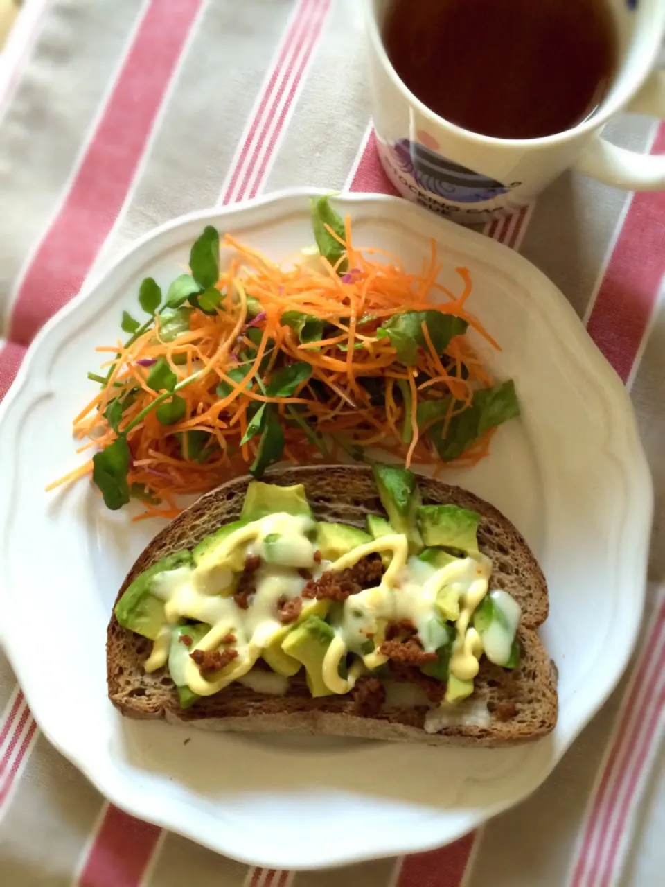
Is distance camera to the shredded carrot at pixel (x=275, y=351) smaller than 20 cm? no
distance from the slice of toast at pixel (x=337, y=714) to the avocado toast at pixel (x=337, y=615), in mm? 37
